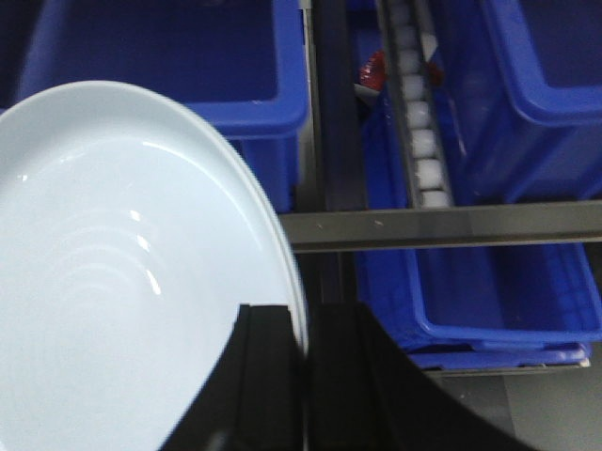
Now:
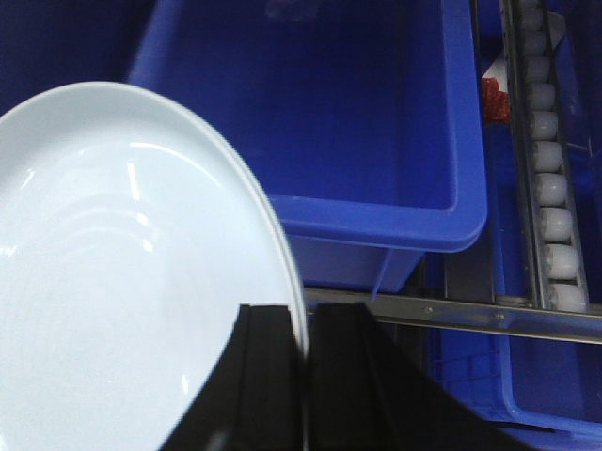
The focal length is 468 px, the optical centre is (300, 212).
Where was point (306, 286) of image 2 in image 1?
hidden
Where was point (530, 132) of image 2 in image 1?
[399, 67]
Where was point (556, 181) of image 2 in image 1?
[421, 106]
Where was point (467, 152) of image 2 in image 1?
[295, 55]
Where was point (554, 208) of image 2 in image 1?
[421, 128]
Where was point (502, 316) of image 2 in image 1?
[381, 222]
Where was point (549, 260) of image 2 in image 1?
[418, 171]
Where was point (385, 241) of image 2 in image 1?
[232, 132]
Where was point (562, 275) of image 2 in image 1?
[429, 183]
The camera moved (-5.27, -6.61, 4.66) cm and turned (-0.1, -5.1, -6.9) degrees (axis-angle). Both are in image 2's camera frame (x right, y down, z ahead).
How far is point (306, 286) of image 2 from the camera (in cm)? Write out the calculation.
Same point in image 1: hidden, so can't triangulate
Depth: about 38.5 cm
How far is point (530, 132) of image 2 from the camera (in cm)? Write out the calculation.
Same point in image 1: (399, 67)
Lens distortion: small
Corrected for the turn = (399, 67) rotated by (0.1, 5.1, 6.9) degrees = (461, 78)
Shift in x = 461 - 530 = -69 px
Pixels from centre = 461 - 300 = 161 px
Depth = (focal length * move right - pixels from centre * move ahead) / shift = (468 * (-5.27) - 161 * 4.66) / (-69) = (-2466.36 - 750.26) / (-69) = -3216.62 / (-69) = 46.6 cm
